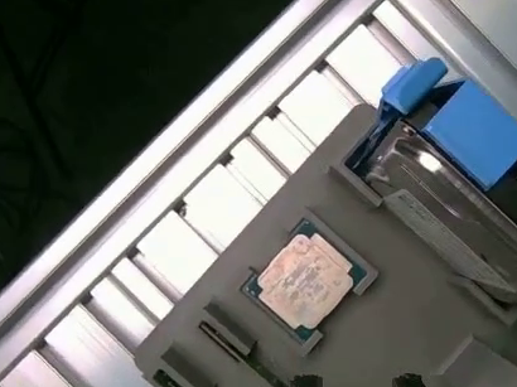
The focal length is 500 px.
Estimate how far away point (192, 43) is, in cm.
108.0
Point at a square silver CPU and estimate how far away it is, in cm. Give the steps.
Pixel: (304, 283)
Edges: (275, 315), (335, 249)
Apparent size = √((335 - 275)² + (315 - 249)²) = 89 px
Real size ≈ 4.9 cm
Distance = focal length · real size / apparent size = 500 · 4.9 / 89 = 27.5 cm
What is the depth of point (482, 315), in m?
0.29
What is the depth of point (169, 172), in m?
0.30
